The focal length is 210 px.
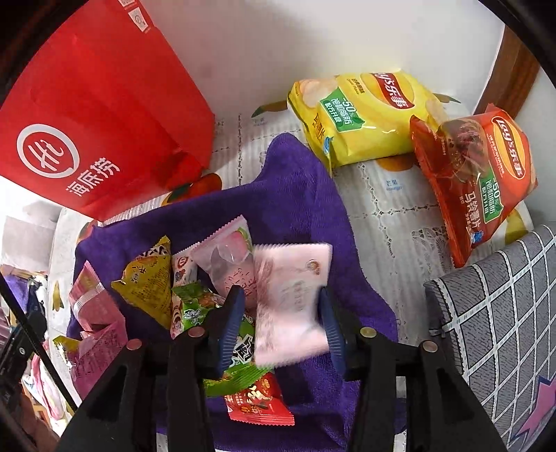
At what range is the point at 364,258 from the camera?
160 millimetres

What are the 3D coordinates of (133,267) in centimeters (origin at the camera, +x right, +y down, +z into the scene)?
(-12.1, 2.5, 14.2)

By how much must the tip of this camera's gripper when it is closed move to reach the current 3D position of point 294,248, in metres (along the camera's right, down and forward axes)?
(0.006, -0.030, 0.008)

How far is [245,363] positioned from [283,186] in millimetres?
127

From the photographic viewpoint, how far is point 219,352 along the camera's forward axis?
0.229 feet

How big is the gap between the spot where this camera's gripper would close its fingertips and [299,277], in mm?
15

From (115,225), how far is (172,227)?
8.4 cm

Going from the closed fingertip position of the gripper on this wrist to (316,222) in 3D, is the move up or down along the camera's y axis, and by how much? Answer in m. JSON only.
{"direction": "up", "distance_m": 0.047}

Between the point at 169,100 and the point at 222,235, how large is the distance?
0.13 meters

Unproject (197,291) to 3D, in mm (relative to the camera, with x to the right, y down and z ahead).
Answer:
(-63, 40, 147)

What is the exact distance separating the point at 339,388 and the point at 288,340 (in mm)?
59

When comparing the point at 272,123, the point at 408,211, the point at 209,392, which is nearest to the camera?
the point at 209,392

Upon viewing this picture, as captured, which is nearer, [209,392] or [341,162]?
[209,392]

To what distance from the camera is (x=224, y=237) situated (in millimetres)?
162

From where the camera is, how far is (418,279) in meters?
0.14

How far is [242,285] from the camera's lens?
150mm

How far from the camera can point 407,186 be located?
17.5cm

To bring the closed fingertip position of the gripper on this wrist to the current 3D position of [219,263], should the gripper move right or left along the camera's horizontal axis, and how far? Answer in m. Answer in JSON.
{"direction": "left", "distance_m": 0.050}

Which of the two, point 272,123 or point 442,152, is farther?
point 272,123

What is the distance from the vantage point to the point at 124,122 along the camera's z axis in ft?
0.36

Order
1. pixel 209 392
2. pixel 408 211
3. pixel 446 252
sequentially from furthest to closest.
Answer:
pixel 408 211, pixel 446 252, pixel 209 392

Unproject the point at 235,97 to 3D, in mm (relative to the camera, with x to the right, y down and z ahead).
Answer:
(-61, -180, 230)

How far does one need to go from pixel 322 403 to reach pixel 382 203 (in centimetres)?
17.3

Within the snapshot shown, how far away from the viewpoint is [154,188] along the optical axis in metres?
0.21

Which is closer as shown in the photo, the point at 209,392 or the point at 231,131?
the point at 209,392

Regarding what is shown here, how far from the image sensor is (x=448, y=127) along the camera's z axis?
121mm

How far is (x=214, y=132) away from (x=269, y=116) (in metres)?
0.07
